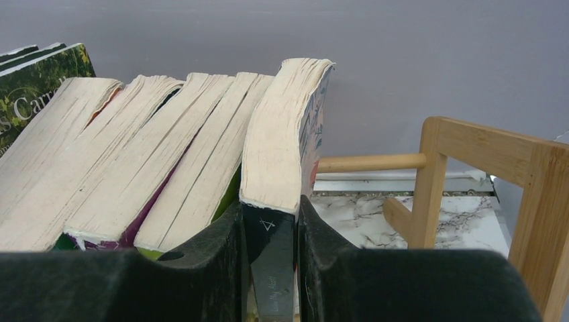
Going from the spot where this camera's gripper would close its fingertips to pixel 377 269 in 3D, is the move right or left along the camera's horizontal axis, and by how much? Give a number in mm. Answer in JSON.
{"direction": "right", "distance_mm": 17}

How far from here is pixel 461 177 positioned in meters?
0.431

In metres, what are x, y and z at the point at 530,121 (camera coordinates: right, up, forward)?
(0.275, 0.047, 0.325)

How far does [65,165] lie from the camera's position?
0.128 metres

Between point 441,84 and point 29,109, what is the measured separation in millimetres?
309

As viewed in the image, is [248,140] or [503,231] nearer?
[248,140]

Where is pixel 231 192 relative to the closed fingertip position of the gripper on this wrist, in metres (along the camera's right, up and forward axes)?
(-0.018, 0.005, -0.018)

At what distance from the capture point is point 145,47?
0.232 meters

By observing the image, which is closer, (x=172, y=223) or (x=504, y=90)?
(x=172, y=223)

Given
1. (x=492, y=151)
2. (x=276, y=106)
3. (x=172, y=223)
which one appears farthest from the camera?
(x=492, y=151)

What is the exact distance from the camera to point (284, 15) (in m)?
0.210

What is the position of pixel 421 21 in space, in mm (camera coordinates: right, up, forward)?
(102, 106, 217)

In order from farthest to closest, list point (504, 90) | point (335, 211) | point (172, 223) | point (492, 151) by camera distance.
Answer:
point (335, 211), point (504, 90), point (492, 151), point (172, 223)

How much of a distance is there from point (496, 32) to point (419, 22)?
6.6 centimetres

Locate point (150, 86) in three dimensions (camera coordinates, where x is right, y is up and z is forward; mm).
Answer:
(-84, 47, 178)

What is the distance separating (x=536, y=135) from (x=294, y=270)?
386mm

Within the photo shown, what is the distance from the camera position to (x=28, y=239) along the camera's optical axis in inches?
4.01

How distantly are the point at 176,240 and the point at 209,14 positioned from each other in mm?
171

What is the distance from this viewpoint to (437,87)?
27.7 centimetres

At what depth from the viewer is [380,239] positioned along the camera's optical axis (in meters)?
0.367

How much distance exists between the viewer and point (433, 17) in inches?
8.45

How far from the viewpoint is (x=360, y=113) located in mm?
307

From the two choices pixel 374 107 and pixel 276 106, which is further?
pixel 374 107

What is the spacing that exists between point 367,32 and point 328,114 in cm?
10.1

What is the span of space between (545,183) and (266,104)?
0.162m

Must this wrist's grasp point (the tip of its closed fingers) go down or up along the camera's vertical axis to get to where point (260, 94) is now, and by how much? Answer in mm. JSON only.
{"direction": "up", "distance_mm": 60}

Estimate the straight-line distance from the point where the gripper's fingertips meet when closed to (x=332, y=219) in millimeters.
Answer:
243
